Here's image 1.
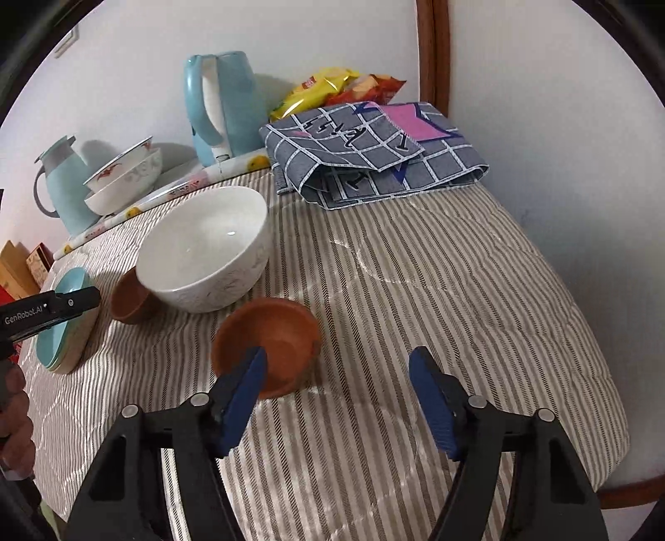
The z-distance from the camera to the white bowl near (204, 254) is 22.1 cm.
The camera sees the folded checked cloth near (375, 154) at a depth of 28.3 cm.
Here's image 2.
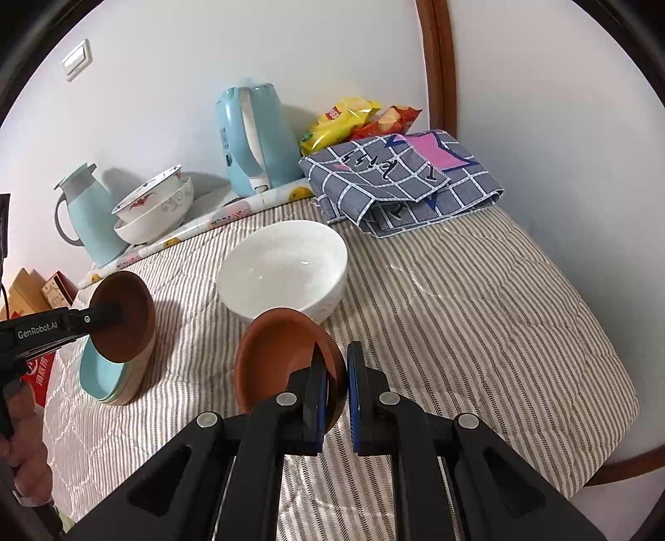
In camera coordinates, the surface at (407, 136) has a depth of 35.9 cm.
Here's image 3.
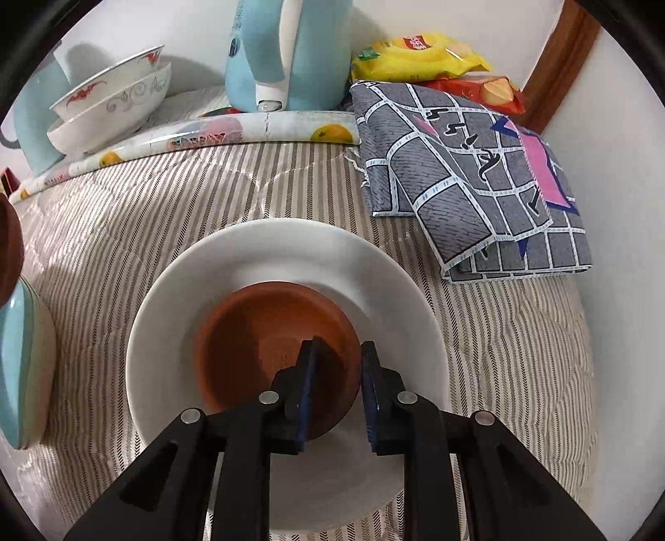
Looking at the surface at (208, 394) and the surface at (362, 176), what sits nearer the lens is the surface at (208, 394).
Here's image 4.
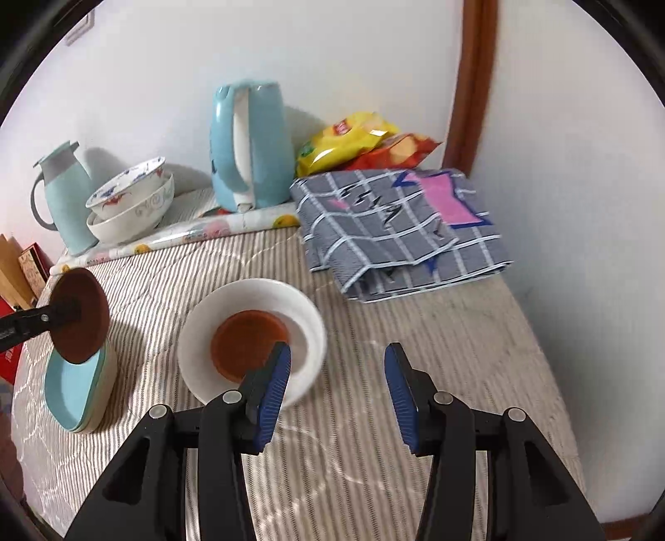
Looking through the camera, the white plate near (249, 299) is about 22.6 cm away.
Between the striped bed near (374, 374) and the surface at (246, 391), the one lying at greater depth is the striped bed near (374, 374).
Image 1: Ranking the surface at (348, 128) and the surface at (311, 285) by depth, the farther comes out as the surface at (348, 128).
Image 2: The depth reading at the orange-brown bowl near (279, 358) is 13.1 cm.
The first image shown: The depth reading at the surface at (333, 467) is 12.4 cm.
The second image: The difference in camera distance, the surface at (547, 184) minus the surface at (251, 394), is 19.1 cm.
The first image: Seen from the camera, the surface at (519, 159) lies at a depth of 30.9 cm.
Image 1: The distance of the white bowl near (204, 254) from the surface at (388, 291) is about 17.3 cm.
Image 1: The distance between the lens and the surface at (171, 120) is 38.2 cm.
